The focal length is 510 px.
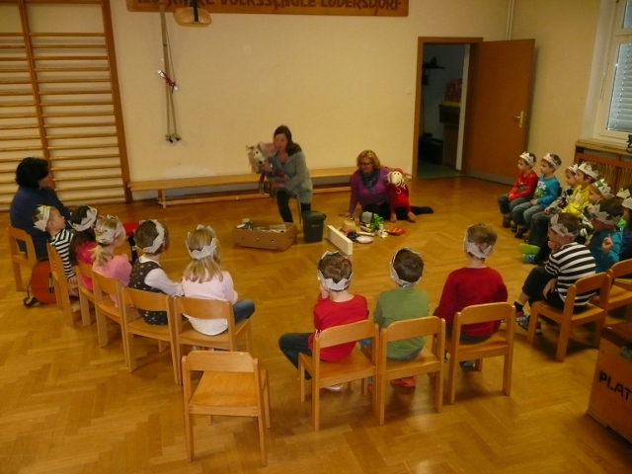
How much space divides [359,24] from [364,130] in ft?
4.93

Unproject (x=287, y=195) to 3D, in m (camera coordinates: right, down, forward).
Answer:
(-0.31, -0.46, 5.59)

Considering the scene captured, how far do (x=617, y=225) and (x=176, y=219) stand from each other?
4.62m

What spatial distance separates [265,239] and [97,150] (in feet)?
10.2

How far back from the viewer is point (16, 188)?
258 inches

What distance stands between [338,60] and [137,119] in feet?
9.52

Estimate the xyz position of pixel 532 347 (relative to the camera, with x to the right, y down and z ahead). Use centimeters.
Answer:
(140, 71, 331)

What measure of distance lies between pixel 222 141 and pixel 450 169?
4.14m

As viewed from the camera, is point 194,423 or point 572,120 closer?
point 194,423

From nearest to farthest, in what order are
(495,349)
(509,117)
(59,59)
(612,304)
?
(495,349) → (612,304) → (59,59) → (509,117)

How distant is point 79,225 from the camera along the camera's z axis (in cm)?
361

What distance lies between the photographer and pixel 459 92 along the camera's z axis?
358 inches

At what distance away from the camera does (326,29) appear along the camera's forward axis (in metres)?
7.16

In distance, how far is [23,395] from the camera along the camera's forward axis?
2.87 metres

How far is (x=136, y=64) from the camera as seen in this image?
6539 mm

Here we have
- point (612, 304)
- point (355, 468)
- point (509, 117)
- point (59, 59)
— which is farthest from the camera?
point (509, 117)

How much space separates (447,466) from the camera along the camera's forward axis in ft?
7.63

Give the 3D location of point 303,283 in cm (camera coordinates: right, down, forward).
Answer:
(-10, 40, 432)

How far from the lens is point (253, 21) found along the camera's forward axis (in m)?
6.85

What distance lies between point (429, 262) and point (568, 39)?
422cm

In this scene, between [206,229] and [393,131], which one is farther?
[393,131]

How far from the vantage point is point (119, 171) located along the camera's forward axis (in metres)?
6.88

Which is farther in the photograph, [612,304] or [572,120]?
[572,120]
